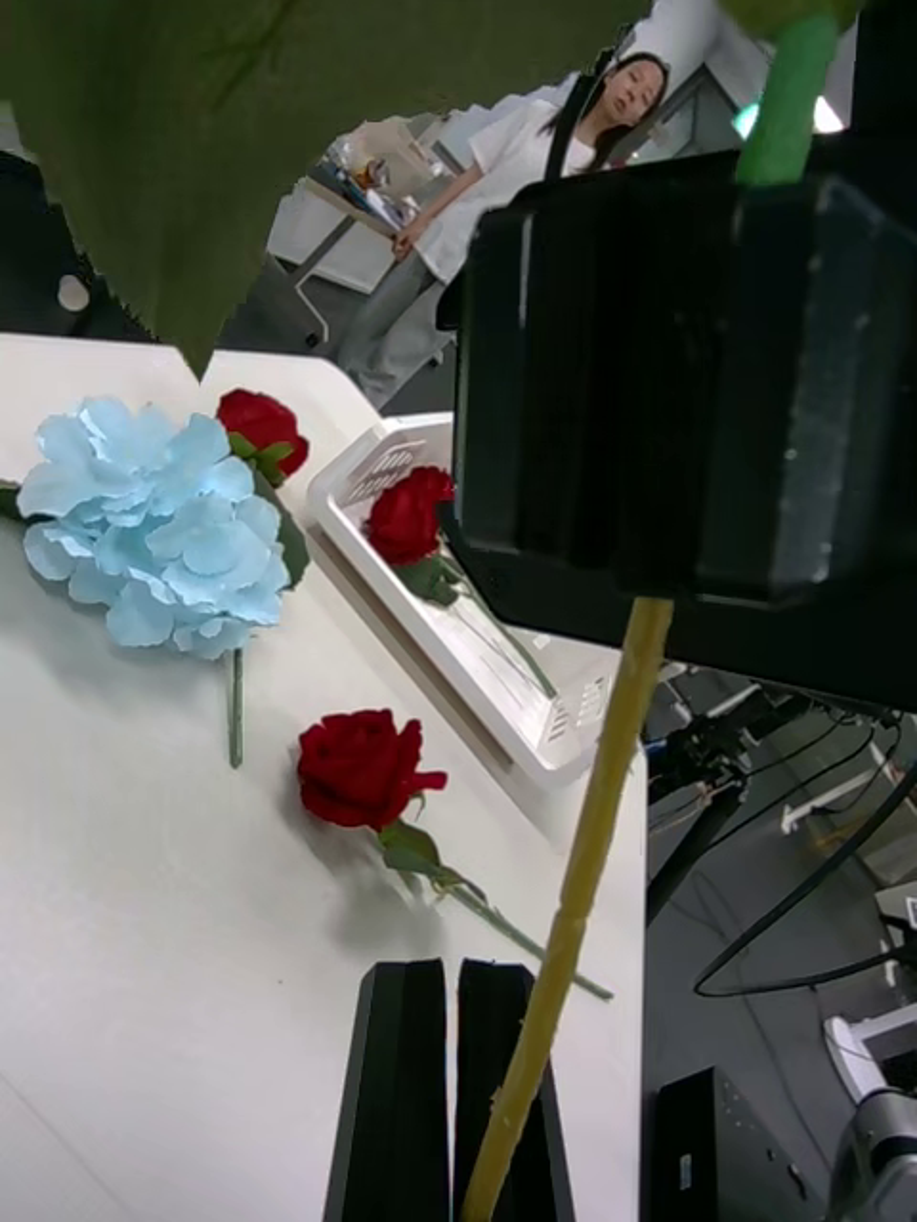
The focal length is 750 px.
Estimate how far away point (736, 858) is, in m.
3.833
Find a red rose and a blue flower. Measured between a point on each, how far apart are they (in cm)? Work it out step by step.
Red rose: pixel (344, 770), depth ≈ 46.7 cm
Blue flower: pixel (186, 541), depth ≈ 40.9 cm
Difference in the image plane ≈ 15.8 cm
Depth difference = 46.7 − 40.9 = 5.8 cm
Straight-line distance = √(difference in the image plane² + depth difference²) = √(15.8² + 5.8²) = 16.8 cm
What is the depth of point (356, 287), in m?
4.273
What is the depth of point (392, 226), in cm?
248.7
